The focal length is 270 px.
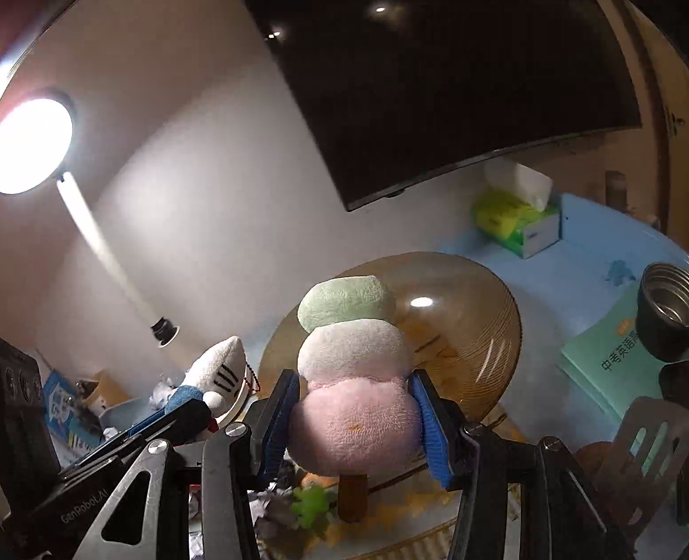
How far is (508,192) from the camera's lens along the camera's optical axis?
375mm

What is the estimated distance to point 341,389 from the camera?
3.89 inches

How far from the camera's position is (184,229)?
0.361 m

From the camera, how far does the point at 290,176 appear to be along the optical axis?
1.219 feet

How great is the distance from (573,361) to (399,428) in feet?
0.721

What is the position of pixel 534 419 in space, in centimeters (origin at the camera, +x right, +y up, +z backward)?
(17.0, -12.0, -17.6)

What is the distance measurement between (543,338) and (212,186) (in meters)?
0.469

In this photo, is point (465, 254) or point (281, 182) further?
point (465, 254)

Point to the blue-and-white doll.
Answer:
[219, 377]

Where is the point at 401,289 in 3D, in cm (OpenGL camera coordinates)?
(7.3, -1.1, -35.0)

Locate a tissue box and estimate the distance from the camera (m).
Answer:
(517, 222), 0.346 m

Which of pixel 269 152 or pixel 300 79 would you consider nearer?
pixel 300 79

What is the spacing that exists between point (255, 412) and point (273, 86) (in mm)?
398

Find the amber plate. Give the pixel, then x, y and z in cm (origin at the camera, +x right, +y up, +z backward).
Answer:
(481,319), at (13.9, -3.8, -25.1)

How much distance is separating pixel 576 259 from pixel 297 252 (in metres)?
0.439

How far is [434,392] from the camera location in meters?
0.094

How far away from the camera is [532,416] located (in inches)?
7.07

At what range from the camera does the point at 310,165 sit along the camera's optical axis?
1.219ft

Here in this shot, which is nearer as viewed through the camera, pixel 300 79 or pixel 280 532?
pixel 280 532

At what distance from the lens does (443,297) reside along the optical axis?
31.3 cm
